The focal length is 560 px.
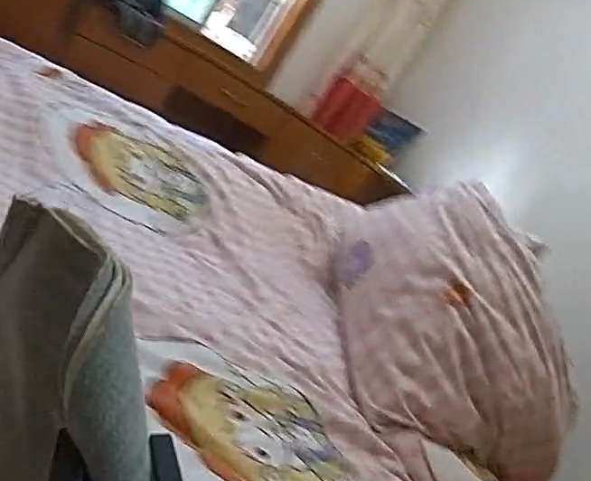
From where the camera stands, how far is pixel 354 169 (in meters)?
3.10

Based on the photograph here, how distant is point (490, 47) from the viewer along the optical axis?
3.16 m

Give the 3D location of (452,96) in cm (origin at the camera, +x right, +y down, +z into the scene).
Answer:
(100.6, -87.3, 325.5)

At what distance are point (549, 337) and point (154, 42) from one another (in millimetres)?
2044

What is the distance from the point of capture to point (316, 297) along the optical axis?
45.08 inches

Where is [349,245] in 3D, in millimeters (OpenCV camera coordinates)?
(118, 9, 1201)

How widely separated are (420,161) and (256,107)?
3.649 feet

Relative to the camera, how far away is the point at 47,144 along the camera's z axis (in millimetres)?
835

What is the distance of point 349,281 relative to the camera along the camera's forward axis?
109.6cm

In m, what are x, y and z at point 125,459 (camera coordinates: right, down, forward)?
(-0.030, 0.041, 0.094)

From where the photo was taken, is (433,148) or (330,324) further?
(433,148)

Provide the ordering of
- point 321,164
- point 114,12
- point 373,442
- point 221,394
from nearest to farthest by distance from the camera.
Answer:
point 221,394
point 373,442
point 114,12
point 321,164

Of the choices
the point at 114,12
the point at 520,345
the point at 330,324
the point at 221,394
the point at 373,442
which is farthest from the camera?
the point at 114,12

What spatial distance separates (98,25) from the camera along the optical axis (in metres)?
2.16

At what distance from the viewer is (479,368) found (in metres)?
0.82

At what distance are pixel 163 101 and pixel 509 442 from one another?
2.14m

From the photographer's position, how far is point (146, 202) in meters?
0.94

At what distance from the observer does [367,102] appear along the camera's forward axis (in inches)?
129.69

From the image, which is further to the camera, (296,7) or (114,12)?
(296,7)

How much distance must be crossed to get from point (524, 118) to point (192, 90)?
5.820 feet

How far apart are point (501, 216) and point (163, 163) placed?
2.144ft

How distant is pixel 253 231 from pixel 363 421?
1.610 feet

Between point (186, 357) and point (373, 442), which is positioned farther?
point (373, 442)
